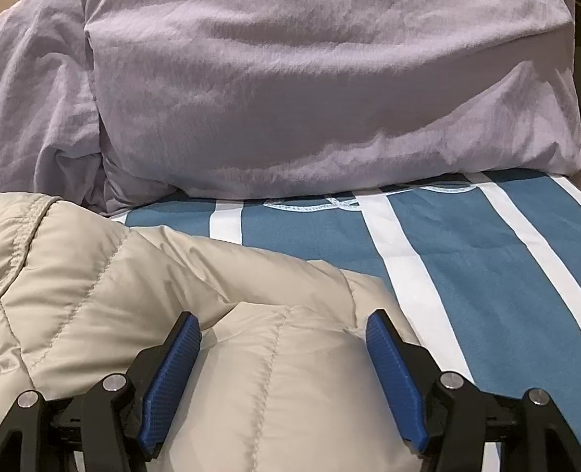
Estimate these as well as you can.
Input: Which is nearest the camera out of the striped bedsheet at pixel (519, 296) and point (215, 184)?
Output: The striped bedsheet at pixel (519, 296)
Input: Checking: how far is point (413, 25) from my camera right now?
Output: Roughly 226 mm
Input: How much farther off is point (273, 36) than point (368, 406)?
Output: Roughly 133 mm
